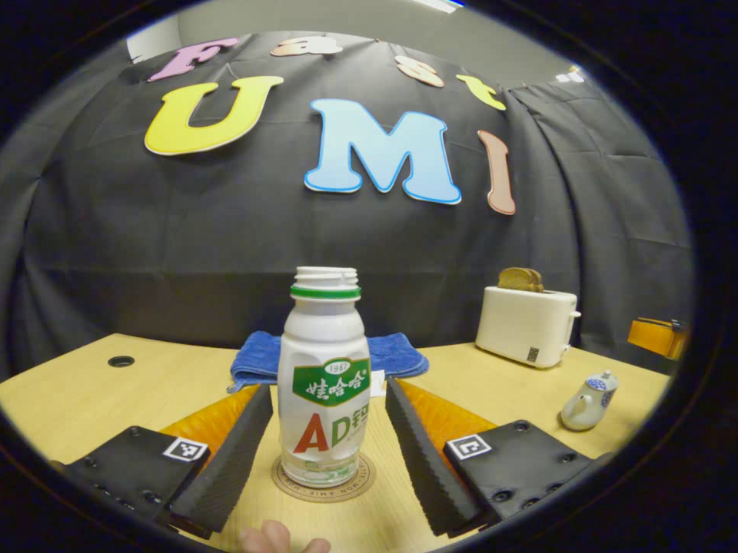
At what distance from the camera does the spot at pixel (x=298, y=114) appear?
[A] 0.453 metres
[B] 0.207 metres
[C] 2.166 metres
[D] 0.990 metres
[A]
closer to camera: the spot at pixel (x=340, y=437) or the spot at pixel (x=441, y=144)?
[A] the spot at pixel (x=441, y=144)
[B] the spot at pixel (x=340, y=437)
[B]
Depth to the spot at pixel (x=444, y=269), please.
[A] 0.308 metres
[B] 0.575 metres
[B]
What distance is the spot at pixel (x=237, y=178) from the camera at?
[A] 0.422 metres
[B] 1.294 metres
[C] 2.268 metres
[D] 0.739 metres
[A]
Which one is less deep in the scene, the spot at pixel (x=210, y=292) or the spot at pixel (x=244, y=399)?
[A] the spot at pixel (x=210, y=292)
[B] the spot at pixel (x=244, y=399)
[B]
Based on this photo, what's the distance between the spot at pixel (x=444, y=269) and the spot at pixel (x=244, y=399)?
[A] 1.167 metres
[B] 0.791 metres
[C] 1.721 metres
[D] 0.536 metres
[D]
